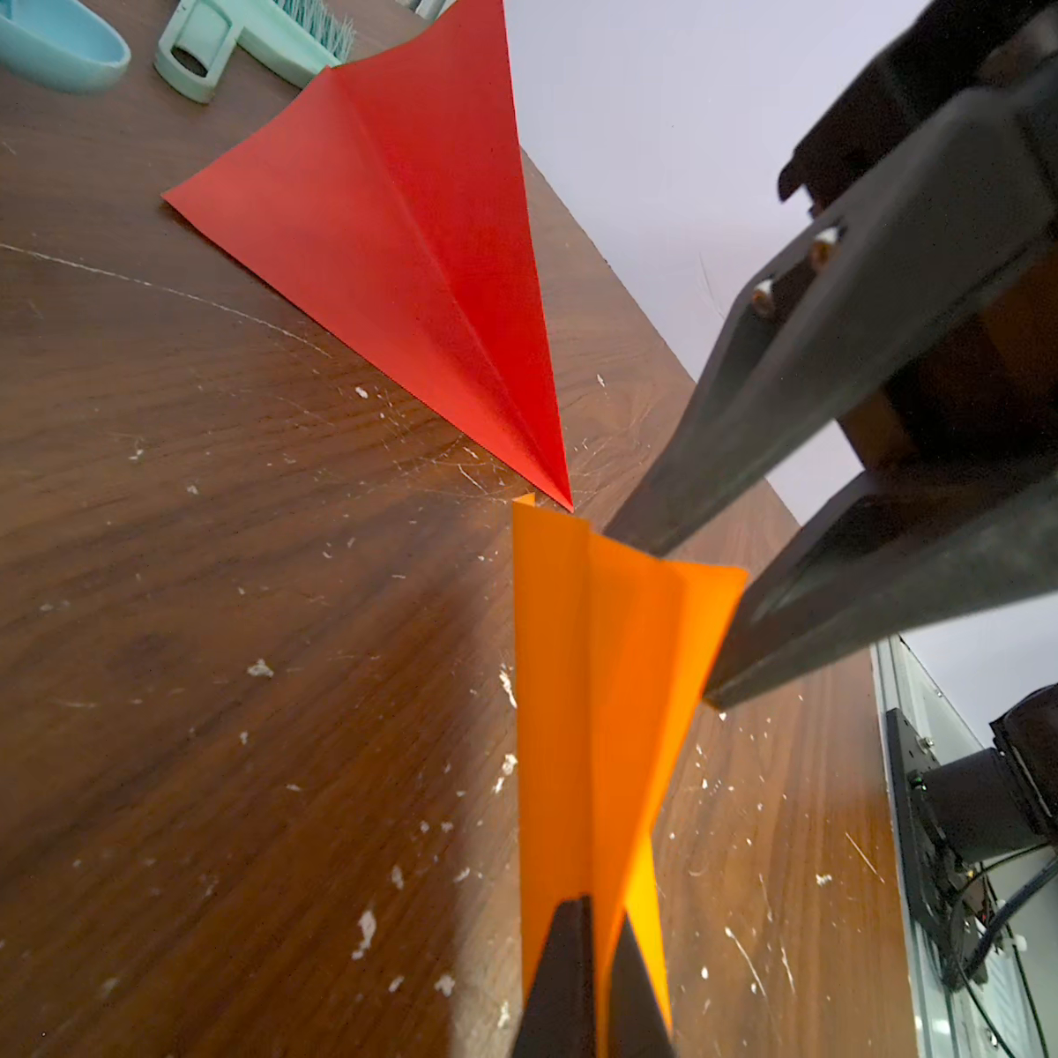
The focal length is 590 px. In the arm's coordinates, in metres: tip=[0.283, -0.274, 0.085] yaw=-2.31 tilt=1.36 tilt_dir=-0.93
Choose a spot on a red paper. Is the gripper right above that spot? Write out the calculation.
Red paper: pixel (367, 204)
Going straight down, the gripper lands at: (380, 1004)
Error right in the picture ~ -0.097 m
Error up in the picture ~ 0.295 m
Picture right, in the arm's axes = (cos(yaw), sin(yaw)) = (cos(-2.31), sin(-2.31)) = (-0.674, -0.739)
Picture up, in the arm's axes = (-sin(yaw), cos(yaw)) = (0.739, -0.674)
Move = error right * picture right + error up * picture up = -0.097 * (-0.674, -0.739) + 0.295 * (0.739, -0.674) = (0.283, -0.127) m
Goal = tip + move = (0.283, -0.274) + (0.283, -0.127) = (0.566, -0.401) m
Length of the move = sqrt(0.283**2 + (-0.127)**2) = 0.310 m
Lined up (within 0.02 m)? 0.310 >= 0.02, so no
